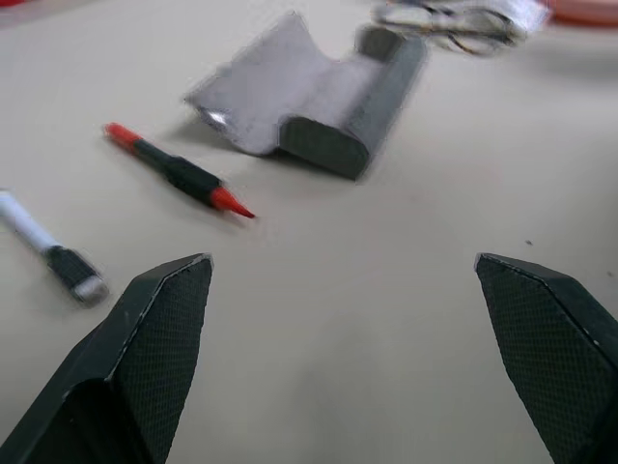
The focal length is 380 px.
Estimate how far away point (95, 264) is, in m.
0.178
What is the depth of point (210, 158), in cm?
23.6
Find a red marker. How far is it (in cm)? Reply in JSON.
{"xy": [203, 186], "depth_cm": 20.5}
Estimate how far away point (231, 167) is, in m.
0.230
